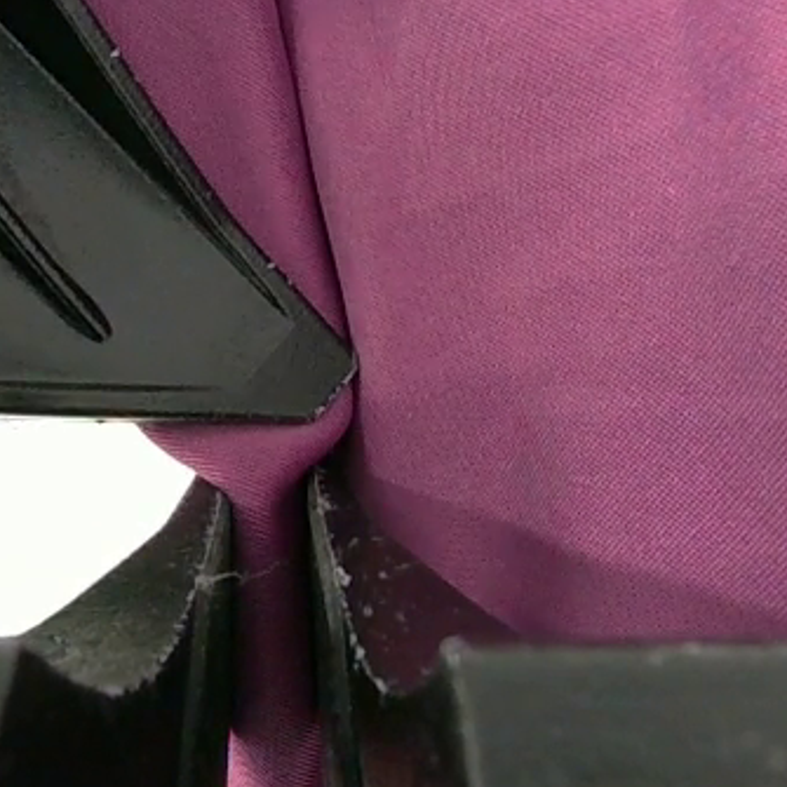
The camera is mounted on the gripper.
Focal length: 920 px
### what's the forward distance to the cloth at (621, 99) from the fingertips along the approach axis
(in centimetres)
1.1

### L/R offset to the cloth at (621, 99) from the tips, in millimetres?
right by 41

